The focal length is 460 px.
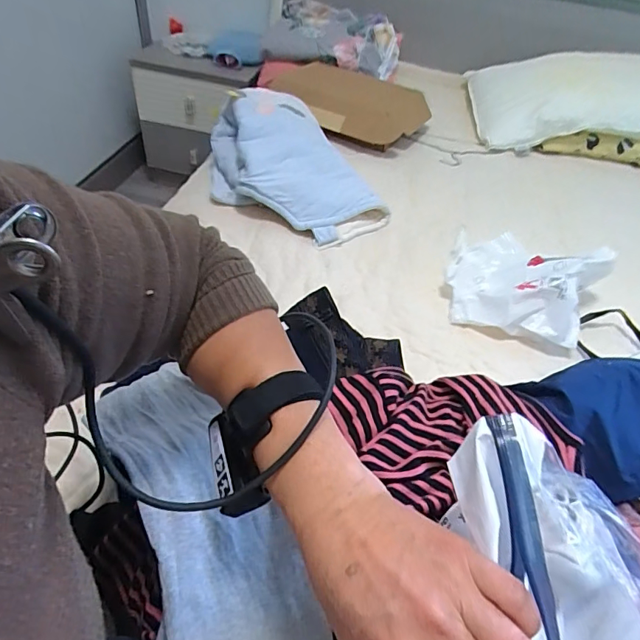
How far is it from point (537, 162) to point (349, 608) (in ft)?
4.492

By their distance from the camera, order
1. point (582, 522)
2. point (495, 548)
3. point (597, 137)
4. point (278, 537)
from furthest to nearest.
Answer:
point (597, 137) > point (278, 537) > point (582, 522) > point (495, 548)

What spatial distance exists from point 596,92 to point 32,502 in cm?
152.6

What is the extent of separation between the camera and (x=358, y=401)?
1.691 feet

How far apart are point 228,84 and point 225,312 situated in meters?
1.673

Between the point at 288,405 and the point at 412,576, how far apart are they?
11.9 cm

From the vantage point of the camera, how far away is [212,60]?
1969mm

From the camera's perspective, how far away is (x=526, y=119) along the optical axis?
133.2 cm

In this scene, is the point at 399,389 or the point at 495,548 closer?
the point at 495,548

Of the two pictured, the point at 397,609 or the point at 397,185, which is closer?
the point at 397,609

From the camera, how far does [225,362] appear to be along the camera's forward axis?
0.312 m

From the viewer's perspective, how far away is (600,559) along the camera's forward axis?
11.12 inches

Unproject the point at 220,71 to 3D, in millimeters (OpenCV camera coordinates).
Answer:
(-431, -1071, 1998)

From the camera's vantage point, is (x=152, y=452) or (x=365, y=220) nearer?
(x=152, y=452)

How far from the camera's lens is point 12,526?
0.581ft

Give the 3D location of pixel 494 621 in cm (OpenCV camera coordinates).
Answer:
(8.4, 14.6, 22.4)

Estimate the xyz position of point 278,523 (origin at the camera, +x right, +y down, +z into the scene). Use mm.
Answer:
(-37, 181, 411)

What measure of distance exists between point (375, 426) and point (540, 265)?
538mm

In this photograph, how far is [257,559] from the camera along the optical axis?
0.391 m

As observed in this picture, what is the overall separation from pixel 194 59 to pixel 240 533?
228.6 cm

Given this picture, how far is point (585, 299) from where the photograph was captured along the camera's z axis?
0.895 meters

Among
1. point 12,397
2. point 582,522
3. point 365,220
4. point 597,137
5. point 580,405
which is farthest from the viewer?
point 597,137

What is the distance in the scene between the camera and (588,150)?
1336 millimetres
